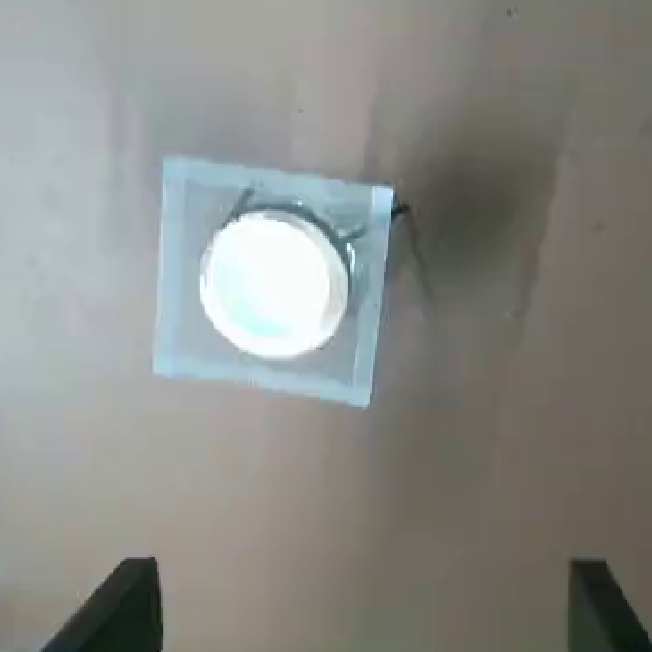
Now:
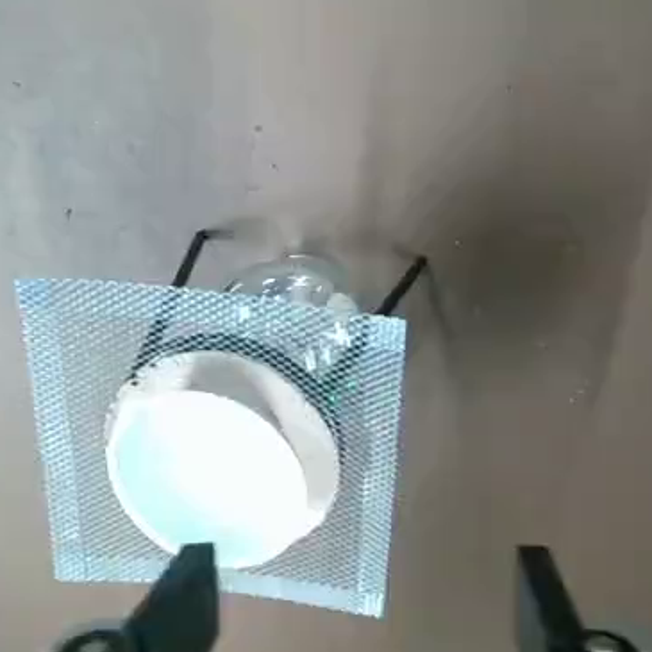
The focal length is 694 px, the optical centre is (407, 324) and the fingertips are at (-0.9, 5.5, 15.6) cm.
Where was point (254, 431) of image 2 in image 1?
[302, 252]
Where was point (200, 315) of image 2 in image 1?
[273, 189]
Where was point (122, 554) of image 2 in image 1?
[201, 355]
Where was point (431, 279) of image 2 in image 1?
[411, 224]
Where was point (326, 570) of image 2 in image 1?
[331, 368]
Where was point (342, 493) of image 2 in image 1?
[346, 313]
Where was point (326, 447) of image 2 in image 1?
[340, 273]
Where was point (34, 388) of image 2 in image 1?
[163, 233]
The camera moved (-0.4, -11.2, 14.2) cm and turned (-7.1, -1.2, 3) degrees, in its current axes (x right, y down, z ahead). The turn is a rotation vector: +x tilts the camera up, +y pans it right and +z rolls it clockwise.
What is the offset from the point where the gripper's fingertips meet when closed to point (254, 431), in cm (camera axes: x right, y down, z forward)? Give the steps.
In image 1: (302, 252)
Lens distortion: small
With the camera's turn undone = (302, 252) rotated by (7.1, 1.2, -3) degrees = (309, 169)
Disparity in y = 169 - 431 = -262 px
Pixels from centre = 169 - 324 = -155 px
Depth = (focal length · move down - pixels from centre · move ahead) / disparity = (694 · (-11.2) - (-155) · 14.2) / (-262) = (-7772.8 - (-2201)) / (-262) = -5571.8 / (-262) = 21.3 cm
Right of the camera = (x - centre x) · depth / focal length = (254 - 407) · 21.3 / 694 = -4.7 cm
Down from the camera = (y - centre y) · depth / focal length = (431 - 324) · 21.3 / 694 = 3.3 cm
From the fingertips = (right, down, depth) - fingertips = (-4.7, 3.3, 21.3) - (-0.9, 5.5, 15.6) = (-3.8, -2.2, 5.7) cm
If I closed now, would that point be between the fingertips? no
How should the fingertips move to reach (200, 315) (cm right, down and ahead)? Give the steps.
In image 1: (273, 189)
Lens distortion: small
With the camera's turn undone = (273, 189) rotated by (7.1, 1.2, -3) degrees = (275, 105)
Disparity in y = 105 - 315 = -210 px
Pixels from centre = 105 - 324 = -219 px
Depth = (focal length · move down - pixels from centre · move ahead) / disparity = (694 · (-11.2) - (-219) · 14.2) / (-210) = (-7772.8 - (-3109.8)) / (-210) = -4663 / (-210) = 22.2 cm
Right of the camera = (x - centre x) · depth / focal length = (200 - 407) · 22.2 / 694 = -6.6 cm
Down from the camera = (y - centre y) · depth / focal length = (315 - 324) · 22.2 / 694 = -0.3 cm
From the fingertips = (right, down, depth) - fingertips = (-6.6, -0.3, 22.2) - (-0.9, 5.5, 15.6) = (-5.7, -5.8, 6.6) cm
If I closed now, would that point be between the fingertips? no
